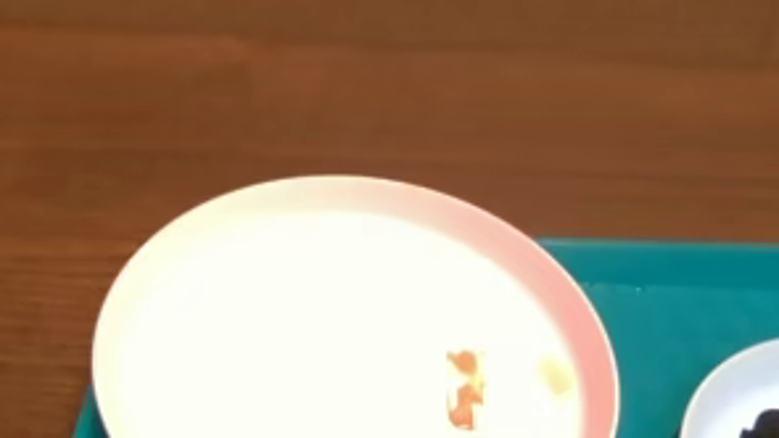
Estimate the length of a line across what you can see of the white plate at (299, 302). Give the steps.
Actual span ≈ 18.2 cm
Edges: (96, 379), (616, 379)
Span in the image = 616 - 96 = 520 px
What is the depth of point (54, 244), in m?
0.397
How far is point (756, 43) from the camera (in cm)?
62.0
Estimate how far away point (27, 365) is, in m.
0.331
